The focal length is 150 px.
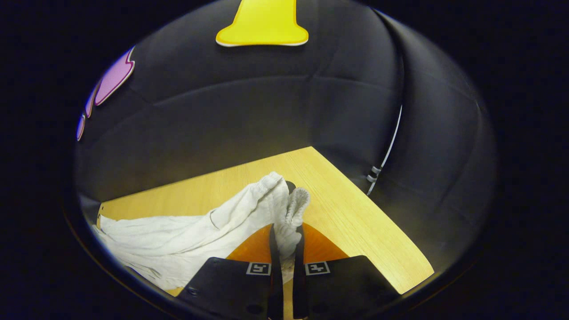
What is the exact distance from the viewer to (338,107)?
1.052ft

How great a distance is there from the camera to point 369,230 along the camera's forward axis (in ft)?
0.576

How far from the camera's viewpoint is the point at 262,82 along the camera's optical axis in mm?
224

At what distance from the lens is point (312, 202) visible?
0.815ft

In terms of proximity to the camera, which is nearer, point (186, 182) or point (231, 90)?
point (231, 90)

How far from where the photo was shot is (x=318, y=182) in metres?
0.288

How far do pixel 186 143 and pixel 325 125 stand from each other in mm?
346

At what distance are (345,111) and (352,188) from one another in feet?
0.728

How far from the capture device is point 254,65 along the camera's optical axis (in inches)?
7.56

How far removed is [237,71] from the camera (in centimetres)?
19.0

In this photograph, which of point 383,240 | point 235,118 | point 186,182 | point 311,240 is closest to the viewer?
point 311,240

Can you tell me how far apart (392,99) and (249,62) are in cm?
38.7

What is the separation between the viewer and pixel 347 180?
28.1 cm

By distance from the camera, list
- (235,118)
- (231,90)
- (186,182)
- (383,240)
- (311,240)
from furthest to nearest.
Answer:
(186,182)
(235,118)
(231,90)
(383,240)
(311,240)

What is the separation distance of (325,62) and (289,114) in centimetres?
16.4

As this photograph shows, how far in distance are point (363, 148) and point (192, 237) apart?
483 millimetres

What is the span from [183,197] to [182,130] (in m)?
0.182

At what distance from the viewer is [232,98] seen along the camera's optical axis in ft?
0.750

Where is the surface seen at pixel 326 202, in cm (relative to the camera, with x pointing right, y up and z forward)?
(7.3, -8.1, 24.1)

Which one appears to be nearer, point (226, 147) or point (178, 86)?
point (178, 86)

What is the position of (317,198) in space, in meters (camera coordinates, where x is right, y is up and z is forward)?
(0.059, -0.074, 0.252)

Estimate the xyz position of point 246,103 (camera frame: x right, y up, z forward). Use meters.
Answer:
(-0.076, 0.133, 0.248)

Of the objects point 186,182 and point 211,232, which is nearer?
point 211,232
